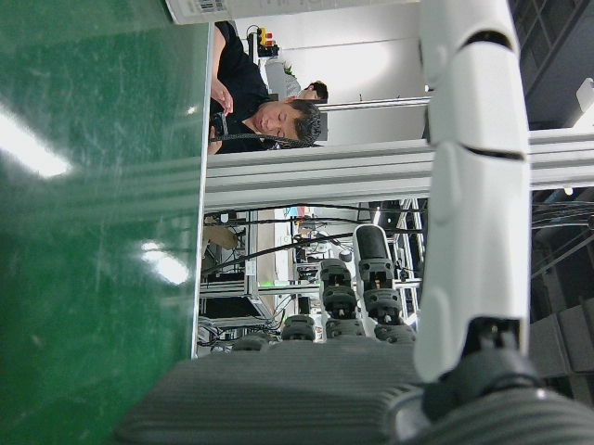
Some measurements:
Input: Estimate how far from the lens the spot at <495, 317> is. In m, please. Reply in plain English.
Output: Seen from the camera, the spot at <495, 317> lies at a depth of 0.068 m.
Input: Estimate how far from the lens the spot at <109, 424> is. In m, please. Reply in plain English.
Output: Seen from the camera, the spot at <109, 424> lies at a depth of 0.160 m.
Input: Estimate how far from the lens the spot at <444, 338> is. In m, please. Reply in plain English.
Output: Seen from the camera, the spot at <444, 338> lies at a depth of 0.072 m.
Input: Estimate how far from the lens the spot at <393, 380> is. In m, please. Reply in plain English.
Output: Seen from the camera, the spot at <393, 380> lies at a depth of 0.083 m.
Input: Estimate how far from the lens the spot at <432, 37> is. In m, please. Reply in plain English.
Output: Seen from the camera, the spot at <432, 37> lies at a depth of 0.078 m.
